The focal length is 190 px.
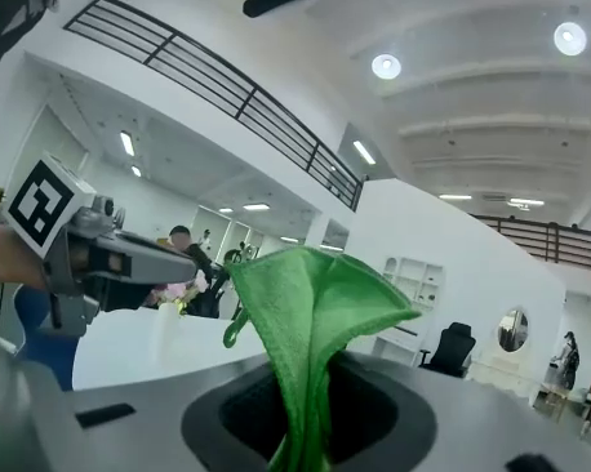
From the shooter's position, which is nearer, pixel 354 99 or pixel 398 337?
pixel 398 337

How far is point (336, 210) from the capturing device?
12.255ft

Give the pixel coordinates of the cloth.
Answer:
(318, 302)

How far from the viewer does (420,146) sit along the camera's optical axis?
196.42 inches

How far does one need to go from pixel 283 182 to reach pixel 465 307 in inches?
128.10

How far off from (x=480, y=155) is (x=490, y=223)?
2.290m

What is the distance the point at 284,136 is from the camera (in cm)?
322.4

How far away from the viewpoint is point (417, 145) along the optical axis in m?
5.011

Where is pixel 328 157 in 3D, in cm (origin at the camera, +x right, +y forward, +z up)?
(64.9, 382.4, 160.2)

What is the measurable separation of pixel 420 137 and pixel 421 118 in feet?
2.019

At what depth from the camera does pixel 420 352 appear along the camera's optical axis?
6.651 ft

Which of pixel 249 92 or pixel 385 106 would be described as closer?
pixel 249 92

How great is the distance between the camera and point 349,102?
383.5 centimetres

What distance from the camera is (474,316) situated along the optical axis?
1.861 m

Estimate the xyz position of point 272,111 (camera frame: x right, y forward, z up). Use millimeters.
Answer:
(-390, 2921, 2021)

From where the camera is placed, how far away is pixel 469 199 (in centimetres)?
530.9

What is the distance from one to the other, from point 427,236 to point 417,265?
538 mm
